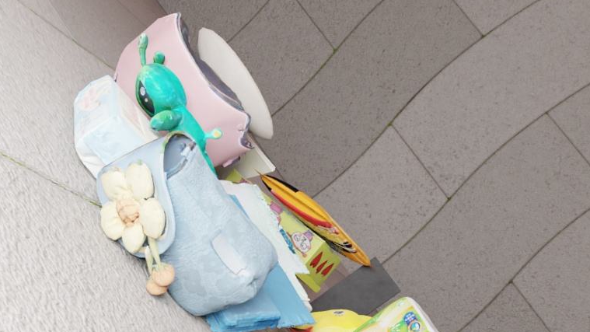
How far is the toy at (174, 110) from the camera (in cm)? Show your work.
Edge pixels: (142, 33), (213, 170)
Real size ≈ 18.5 cm
Apparent size = √((213 − 142)² + (170 − 33)²) = 154 px
Focal length ≈ 710 px
Depth = focal length × real size / apparent size = 710 × 18.5 / 154 = 85.3 cm
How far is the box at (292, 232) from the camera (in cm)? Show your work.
Edge pixels: (230, 170), (320, 291)
Real size ≈ 25.3 cm
Apparent size = √((320 − 230)² + (291 − 170)²) = 151 px
Depth = focal length × real size / apparent size = 710 × 25.3 / 151 = 119.0 cm
